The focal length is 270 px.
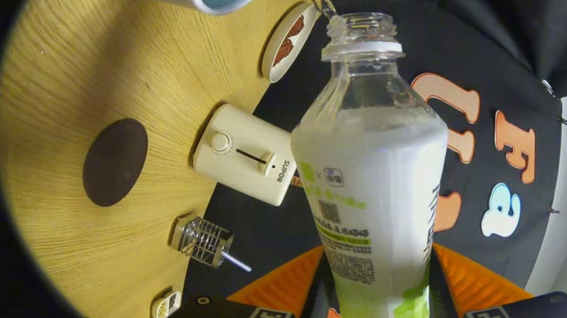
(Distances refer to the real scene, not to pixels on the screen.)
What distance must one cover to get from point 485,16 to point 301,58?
2.711 feet

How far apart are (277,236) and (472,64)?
974 mm

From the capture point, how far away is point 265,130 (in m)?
0.390

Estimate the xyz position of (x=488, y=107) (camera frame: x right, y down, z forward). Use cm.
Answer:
(74.4, -21.6, 75.8)

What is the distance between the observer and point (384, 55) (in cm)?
8.1

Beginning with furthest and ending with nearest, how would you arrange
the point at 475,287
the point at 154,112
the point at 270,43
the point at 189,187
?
the point at 189,187, the point at 270,43, the point at 154,112, the point at 475,287

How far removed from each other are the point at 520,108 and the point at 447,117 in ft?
1.667

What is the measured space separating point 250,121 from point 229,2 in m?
0.292

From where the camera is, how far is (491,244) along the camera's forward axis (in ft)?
2.234

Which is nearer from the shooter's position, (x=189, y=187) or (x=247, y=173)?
(x=247, y=173)

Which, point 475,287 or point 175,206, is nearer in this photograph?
point 475,287

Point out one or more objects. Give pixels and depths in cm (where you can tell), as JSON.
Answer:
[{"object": "bottle", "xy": [372, 181], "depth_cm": 7.8}, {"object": "table", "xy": [72, 75]}, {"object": "small round dish", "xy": [288, 41]}, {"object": "dark round coaster", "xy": [115, 161]}, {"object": "white appliance", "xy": [245, 155], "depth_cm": 37.8}]

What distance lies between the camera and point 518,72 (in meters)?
0.827

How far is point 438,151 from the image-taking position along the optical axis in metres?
0.075

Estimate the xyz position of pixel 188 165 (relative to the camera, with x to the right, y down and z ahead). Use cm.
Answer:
(-14.9, 1.5, 39.7)

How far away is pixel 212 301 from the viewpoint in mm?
86

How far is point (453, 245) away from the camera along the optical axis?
655mm

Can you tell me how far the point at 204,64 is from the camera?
0.885 ft
